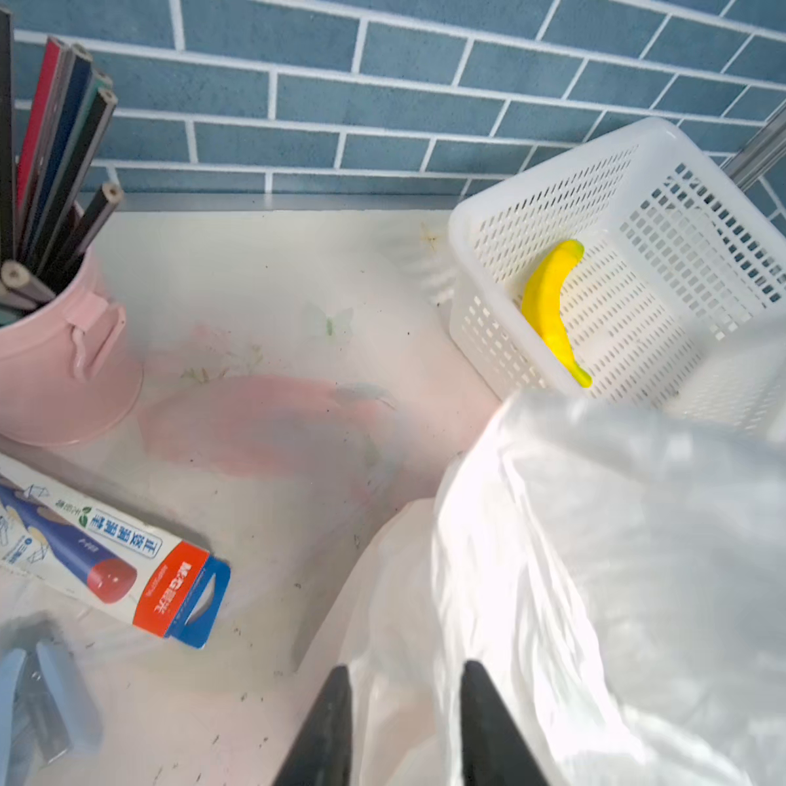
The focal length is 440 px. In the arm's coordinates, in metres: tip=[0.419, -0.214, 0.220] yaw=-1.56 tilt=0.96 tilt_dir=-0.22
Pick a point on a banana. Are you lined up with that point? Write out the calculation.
Banana: at (540, 306)
Spot straight below the gripper: (302, 658)
Offset right in the picture ~ 0.181 m
Offset up in the picture ~ 0.264 m
Picture right, in the arm's axes = (cos(yaw), sin(yaw)) = (cos(-1.56), sin(-1.56)) = (0.011, -1.000)
Picture up, in the arm's axes = (-sin(yaw), cos(yaw)) = (1.000, 0.011)
Move = offset right * picture right + offset up * picture up = 0.181 * (0.011, -1.000) + 0.264 * (1.000, 0.011) = (0.266, -0.178) m
Goal = tip + move = (0.419, -0.214) + (0.266, -0.178) = (0.685, -0.392) m
Length of the move = sqrt(0.266**2 + (-0.178)**2) = 0.320 m
Lined up (within 0.02 m)? 0.320 >= 0.02, so no
